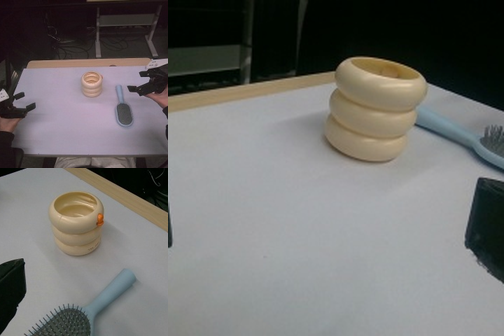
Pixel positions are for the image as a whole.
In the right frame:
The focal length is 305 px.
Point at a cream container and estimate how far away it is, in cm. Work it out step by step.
Location: (375, 106)
Edges: (328, 99), (416, 119)
Apparent span = sqrt((416 - 328)^2 + (119 - 99)^2) = 90 px
Actual span ≈ 10.1 cm
Depth = focal length * actual span / apparent span = 305 * 10.1 / 90 = 34.2 cm
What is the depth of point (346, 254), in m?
0.24
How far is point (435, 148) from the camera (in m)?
0.41
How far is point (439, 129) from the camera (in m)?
0.45
